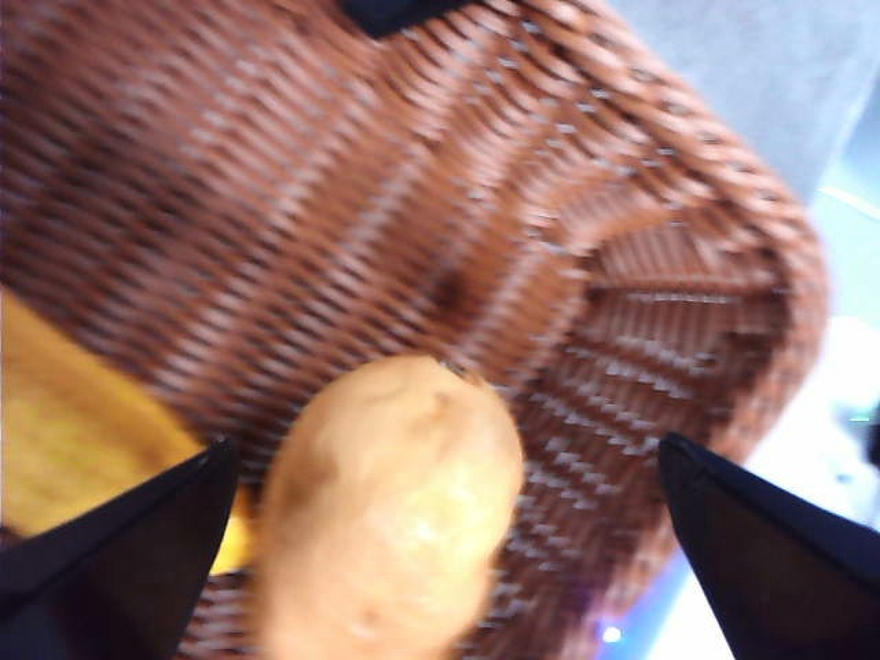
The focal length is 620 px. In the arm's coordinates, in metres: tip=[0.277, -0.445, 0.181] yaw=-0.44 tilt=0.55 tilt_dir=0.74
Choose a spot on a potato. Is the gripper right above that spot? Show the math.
Potato: at (395, 477)
Spot straight below the gripper: (433, 452)
Error right in the image ≈ -0.008 m
Error up in the image ≈ -0.006 m
Image right, in the arm's axes = (cos(yaw), sin(yaw)) = (cos(-0.44), sin(-0.44)) = (0.905, -0.426)
Image up, in the arm's axes = (-sin(yaw), cos(yaw)) = (0.426, 0.905)
Move = error right × image right + error up × image up = -0.008 × (0.905, -0.426) + (-0.006) × (0.426, 0.905) = (-0.010, -0.002) m
Target = tip + move = (0.277, -0.445) + (-0.010, -0.002) = (0.267, -0.447) m
Distance to move = √((-0.010)² + (-0.002)²) = 0.010 m
Lined up (within 0.02 m)? 0.010 < 0.02, so yes
